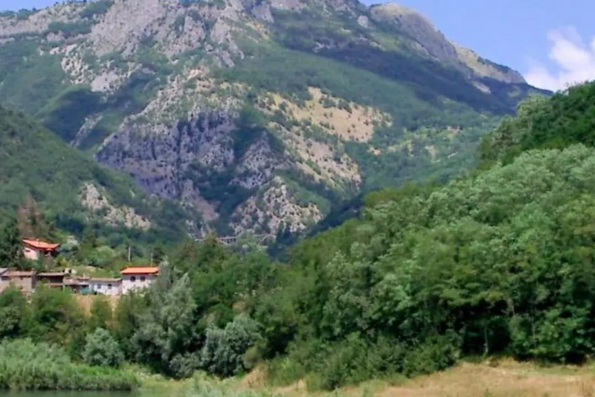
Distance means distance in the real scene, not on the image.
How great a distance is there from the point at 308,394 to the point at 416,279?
8155mm

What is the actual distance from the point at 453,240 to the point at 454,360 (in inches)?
302

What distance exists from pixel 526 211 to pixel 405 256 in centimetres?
704

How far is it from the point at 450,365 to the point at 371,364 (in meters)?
3.93

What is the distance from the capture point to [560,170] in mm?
77969

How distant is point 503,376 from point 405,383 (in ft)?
19.3

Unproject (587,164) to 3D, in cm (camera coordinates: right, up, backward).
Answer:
(1651, 191, -7625)

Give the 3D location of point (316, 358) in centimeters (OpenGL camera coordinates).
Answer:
(105, -893, -7401)

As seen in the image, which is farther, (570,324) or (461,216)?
(461,216)

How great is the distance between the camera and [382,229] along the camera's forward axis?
78709 millimetres

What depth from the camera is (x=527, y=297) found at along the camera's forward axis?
65.7 meters

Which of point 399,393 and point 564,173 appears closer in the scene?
point 399,393

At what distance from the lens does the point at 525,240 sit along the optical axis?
6681 centimetres

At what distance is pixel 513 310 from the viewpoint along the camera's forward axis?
2591 inches

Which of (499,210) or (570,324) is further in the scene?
(499,210)

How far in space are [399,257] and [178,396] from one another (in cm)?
1428

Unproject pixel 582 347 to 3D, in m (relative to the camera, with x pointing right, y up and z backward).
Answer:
(13.38, -6.99, -62.58)

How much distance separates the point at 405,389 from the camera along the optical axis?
61.2m

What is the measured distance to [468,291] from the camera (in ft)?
218

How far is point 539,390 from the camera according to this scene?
53216 millimetres

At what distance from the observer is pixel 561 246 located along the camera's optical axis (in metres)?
65.4
